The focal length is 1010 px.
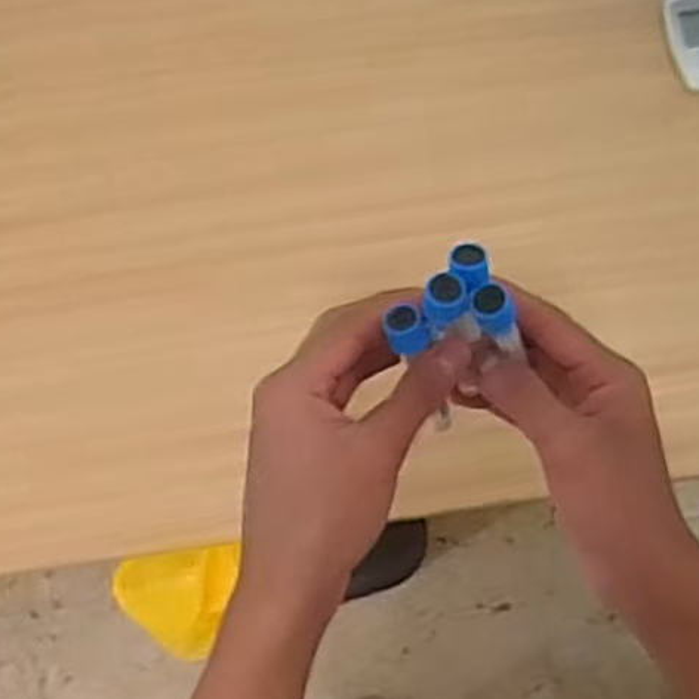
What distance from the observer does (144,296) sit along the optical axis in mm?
830

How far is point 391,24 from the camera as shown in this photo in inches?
32.63

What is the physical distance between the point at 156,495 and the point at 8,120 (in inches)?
12.40

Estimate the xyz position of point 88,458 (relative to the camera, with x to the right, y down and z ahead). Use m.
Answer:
(-0.196, 0.080, 0.795)

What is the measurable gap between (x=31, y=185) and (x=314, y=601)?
534mm

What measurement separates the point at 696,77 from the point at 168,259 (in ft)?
1.460

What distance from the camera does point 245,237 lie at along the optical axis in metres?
0.854

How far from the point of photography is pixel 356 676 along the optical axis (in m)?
1.355

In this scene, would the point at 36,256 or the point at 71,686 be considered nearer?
the point at 36,256

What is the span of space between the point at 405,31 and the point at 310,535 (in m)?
0.560

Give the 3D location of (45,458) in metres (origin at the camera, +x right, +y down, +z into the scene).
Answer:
(-0.224, 0.079, 0.782)

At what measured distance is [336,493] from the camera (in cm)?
38.9

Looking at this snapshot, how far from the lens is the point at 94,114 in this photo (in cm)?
82.1

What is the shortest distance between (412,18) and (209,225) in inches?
9.51

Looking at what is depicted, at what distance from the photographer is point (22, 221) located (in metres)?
0.808

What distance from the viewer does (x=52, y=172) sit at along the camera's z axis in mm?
816

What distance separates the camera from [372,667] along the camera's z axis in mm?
1356

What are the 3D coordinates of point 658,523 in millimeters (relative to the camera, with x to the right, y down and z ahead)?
(119, 66, 386)

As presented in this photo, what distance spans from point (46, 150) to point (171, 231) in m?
0.114
